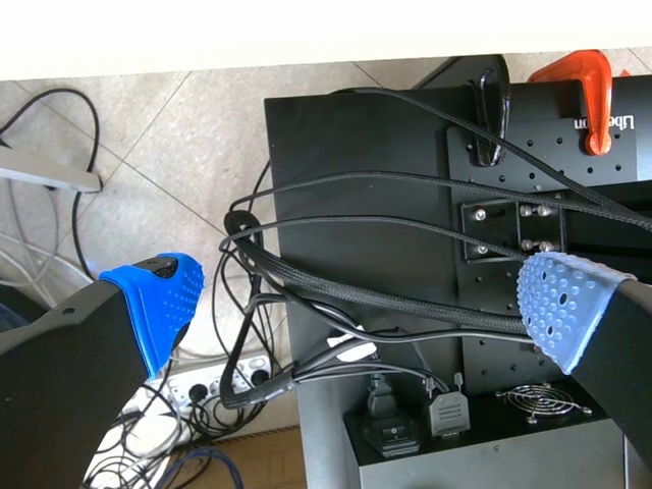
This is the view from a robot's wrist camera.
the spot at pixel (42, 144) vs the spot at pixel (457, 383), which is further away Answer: The spot at pixel (42, 144).
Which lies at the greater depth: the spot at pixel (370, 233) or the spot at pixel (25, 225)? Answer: The spot at pixel (25, 225).
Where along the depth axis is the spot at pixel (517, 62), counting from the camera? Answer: 84.5 centimeters.
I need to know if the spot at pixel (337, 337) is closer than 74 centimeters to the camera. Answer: Yep.
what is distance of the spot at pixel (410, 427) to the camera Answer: 32.3 centimeters.
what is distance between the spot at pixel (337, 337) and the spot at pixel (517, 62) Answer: 78.9 centimeters.
